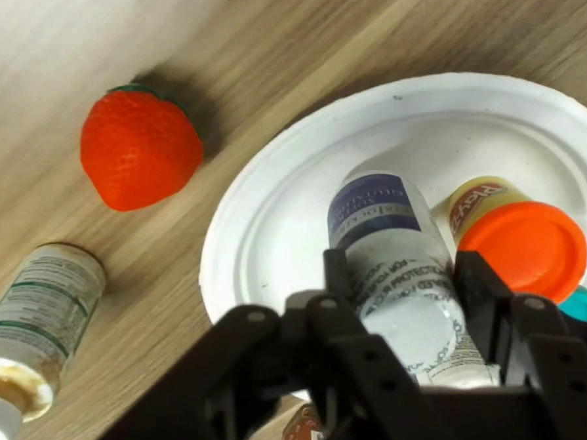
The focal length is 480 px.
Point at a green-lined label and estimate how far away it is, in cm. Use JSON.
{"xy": [34, 309], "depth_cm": 20.6}
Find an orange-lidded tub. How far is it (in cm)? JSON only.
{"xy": [523, 248], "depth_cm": 18.6}
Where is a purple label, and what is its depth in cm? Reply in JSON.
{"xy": [375, 204], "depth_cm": 18.7}
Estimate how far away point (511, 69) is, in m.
0.208
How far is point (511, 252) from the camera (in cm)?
18.7
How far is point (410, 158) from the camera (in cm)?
22.2
